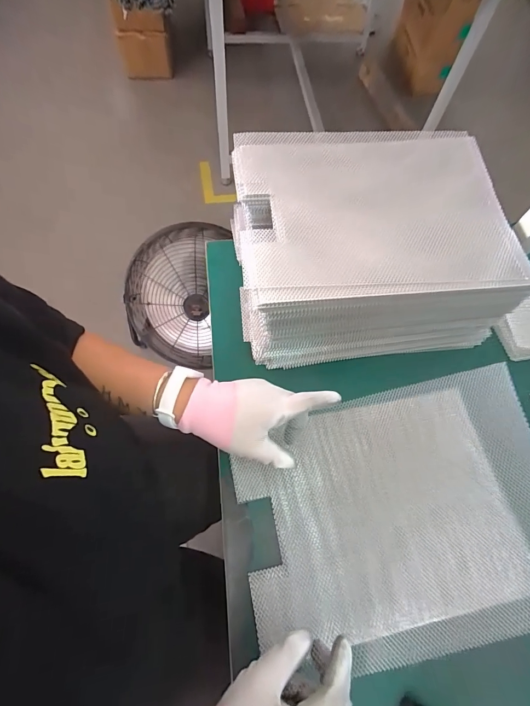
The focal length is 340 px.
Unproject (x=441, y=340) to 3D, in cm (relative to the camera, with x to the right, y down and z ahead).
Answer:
(25.9, -1.7, 50.4)

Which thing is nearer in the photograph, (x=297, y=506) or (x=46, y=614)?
(x=46, y=614)

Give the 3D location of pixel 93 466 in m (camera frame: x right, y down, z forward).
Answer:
(-0.130, 0.087, 0.261)

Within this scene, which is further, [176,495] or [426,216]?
[176,495]

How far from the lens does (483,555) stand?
36.0 centimetres

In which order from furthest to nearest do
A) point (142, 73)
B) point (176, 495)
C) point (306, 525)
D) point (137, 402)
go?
point (142, 73) → point (176, 495) → point (306, 525) → point (137, 402)

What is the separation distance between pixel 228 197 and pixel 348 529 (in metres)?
1.57

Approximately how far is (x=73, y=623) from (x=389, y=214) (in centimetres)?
54.2

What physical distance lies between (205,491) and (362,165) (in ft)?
1.78

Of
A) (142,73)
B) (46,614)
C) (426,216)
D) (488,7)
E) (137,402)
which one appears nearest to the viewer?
(46,614)

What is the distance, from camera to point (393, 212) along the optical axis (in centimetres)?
48.5

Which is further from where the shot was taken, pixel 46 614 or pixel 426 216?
pixel 426 216

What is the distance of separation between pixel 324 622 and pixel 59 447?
31.6 centimetres

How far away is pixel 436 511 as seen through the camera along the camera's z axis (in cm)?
39.7

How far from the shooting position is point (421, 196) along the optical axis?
1.595ft

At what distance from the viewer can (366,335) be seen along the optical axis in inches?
18.34

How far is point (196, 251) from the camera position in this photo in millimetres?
1043

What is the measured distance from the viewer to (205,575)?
1.867 ft

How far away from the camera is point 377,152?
1.619ft

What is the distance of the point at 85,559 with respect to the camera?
9.39 inches

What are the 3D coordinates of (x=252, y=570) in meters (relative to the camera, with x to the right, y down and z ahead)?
(-0.015, 0.249, 0.386)

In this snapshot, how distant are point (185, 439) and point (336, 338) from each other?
289 mm

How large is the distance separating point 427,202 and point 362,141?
12.5cm
